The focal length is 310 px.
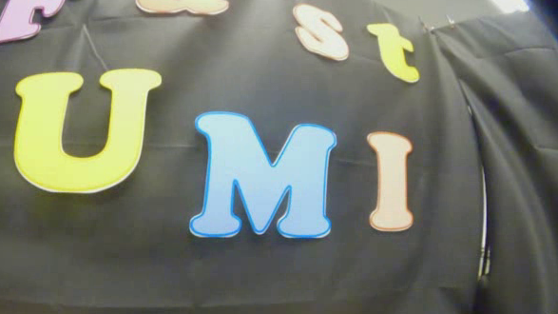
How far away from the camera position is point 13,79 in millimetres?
518

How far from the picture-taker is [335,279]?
72.3 centimetres

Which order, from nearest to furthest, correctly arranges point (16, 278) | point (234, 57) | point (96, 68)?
1. point (16, 278)
2. point (96, 68)
3. point (234, 57)

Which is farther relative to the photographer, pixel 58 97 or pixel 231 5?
pixel 231 5

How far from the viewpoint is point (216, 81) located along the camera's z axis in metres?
0.708

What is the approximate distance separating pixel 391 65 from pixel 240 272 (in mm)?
872

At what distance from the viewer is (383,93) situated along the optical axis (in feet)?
2.961

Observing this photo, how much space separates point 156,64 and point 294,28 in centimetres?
41.4

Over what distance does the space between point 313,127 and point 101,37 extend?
0.586 m

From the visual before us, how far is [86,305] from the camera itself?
18.92 inches

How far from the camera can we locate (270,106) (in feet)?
2.447

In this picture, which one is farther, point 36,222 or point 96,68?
point 96,68

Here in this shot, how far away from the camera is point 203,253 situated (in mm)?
612

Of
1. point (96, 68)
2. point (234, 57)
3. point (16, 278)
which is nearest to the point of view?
point (16, 278)

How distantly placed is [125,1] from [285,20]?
0.442 metres

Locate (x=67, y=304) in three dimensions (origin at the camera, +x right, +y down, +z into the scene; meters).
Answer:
(-0.442, 0.354, 0.463)

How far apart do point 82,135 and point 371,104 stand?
771 millimetres

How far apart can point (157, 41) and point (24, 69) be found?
34.4 centimetres

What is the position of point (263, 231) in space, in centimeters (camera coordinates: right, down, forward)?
(-3.2, 19.1, 67.6)

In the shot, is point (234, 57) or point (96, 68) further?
point (234, 57)

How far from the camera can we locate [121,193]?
0.567 metres

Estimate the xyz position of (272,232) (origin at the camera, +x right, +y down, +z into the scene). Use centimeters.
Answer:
(-1.2, 19.3, 68.0)

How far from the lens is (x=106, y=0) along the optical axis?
668mm
